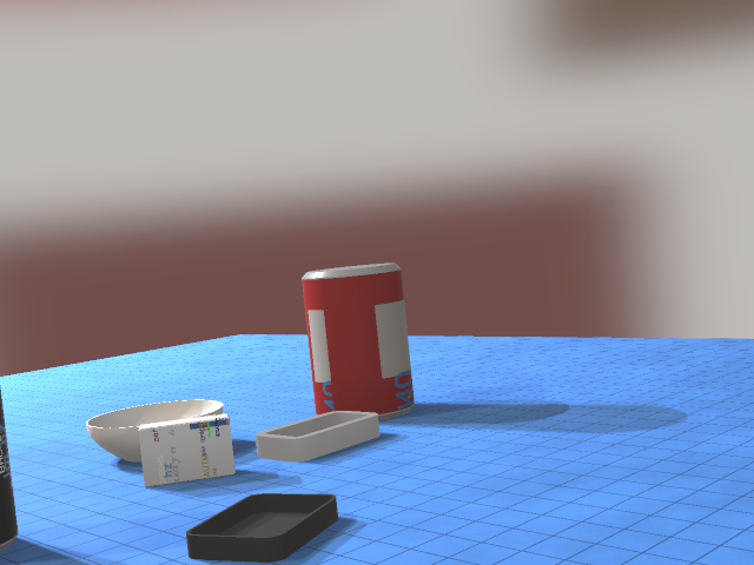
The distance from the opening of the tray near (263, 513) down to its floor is 0.9 centimeters.
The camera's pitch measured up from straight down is 87°.
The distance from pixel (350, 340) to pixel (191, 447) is 16.0 centimeters.
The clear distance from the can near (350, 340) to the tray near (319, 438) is 2.2 centimeters.
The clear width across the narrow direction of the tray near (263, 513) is 4.6 centimeters.
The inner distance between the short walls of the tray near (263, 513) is 6.2 centimeters.
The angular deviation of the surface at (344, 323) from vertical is 0°.
